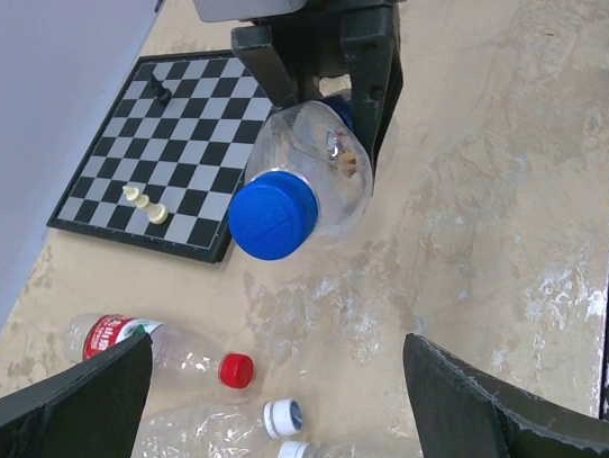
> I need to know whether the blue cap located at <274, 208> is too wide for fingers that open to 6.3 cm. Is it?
nope
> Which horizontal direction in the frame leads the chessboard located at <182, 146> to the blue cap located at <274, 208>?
right
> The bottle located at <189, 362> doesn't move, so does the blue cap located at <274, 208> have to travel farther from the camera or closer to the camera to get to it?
farther
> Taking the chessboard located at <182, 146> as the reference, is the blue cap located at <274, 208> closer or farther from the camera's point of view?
closer
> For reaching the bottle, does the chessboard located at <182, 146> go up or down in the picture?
down
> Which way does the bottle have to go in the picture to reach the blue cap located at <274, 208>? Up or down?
up
